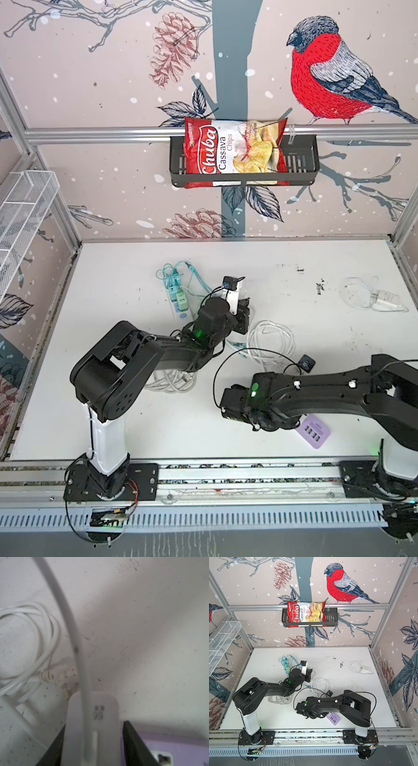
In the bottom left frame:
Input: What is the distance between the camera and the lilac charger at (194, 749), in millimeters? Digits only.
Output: 107
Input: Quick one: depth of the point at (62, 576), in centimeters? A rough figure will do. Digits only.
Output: 20
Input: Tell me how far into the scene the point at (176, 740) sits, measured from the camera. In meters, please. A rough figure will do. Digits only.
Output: 0.12
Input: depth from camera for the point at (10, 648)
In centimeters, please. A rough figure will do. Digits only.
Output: 16
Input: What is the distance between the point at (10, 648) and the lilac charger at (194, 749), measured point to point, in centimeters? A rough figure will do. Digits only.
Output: 24
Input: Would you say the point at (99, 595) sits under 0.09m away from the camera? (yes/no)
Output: no
